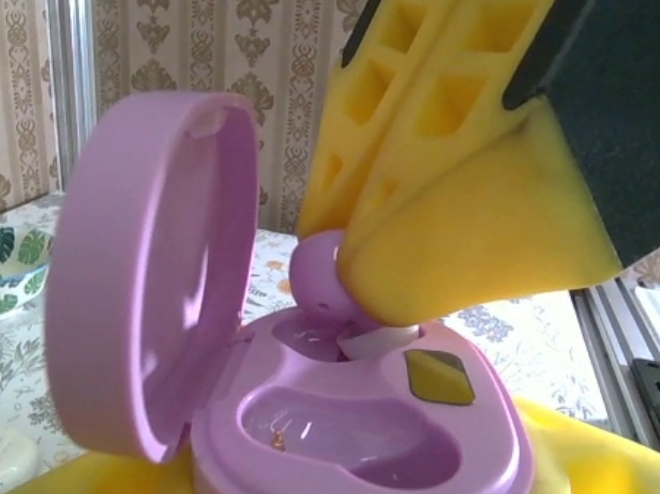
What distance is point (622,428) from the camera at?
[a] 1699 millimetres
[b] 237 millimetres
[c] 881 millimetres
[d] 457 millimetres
d

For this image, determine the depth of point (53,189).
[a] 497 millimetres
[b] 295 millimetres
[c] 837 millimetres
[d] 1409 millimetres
c

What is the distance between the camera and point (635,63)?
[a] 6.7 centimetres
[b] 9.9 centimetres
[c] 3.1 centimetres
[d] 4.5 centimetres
a

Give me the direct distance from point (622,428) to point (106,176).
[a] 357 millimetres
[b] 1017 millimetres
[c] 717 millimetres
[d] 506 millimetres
d

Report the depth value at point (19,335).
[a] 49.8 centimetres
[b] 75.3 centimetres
a

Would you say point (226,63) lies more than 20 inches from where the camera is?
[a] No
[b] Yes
b

